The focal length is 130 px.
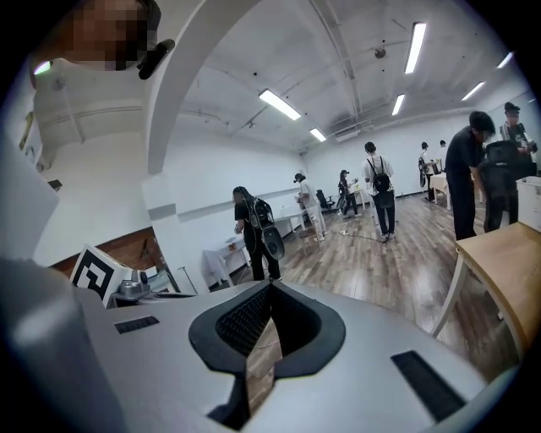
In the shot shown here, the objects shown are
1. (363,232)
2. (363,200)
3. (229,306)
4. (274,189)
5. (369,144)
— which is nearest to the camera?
(229,306)

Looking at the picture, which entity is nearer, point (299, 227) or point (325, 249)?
point (325, 249)

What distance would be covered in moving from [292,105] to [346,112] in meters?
2.054

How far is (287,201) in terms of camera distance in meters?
4.023

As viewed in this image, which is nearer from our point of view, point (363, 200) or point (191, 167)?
point (191, 167)

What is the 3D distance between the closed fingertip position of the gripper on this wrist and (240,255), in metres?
2.601

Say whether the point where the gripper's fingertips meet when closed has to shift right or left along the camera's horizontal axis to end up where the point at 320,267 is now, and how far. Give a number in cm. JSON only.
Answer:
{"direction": "right", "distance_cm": 73.7}

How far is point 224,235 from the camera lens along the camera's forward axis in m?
2.317

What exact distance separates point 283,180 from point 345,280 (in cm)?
330.0

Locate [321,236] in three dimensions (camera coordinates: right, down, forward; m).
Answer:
(1.125, 0.414, 2.789)

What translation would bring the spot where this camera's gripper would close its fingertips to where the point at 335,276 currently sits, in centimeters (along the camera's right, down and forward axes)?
(83.0, 70.5, 138.4)

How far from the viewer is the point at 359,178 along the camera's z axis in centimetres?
419.0

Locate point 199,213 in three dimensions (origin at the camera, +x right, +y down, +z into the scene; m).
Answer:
(-1.241, -0.081, 2.016)

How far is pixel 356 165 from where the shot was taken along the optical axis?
4123mm

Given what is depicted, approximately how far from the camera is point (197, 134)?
200.5cm

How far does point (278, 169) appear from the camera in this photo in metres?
3.811

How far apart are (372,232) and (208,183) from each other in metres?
3.330

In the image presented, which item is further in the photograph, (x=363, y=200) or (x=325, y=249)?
(x=363, y=200)

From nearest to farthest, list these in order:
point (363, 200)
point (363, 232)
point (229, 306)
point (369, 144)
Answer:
point (229, 306) → point (369, 144) → point (363, 232) → point (363, 200)

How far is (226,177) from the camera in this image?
245.6cm

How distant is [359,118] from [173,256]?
6.213 meters

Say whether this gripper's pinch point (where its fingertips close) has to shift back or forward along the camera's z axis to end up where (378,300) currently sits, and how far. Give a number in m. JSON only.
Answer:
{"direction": "forward", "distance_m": 0.761}

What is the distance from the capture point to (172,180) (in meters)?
1.659

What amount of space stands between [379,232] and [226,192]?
10.357ft

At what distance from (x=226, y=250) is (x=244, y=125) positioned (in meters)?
2.481

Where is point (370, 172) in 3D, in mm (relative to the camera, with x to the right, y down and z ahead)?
(1670, -785, 1783)

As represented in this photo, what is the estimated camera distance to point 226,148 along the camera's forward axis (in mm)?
2486
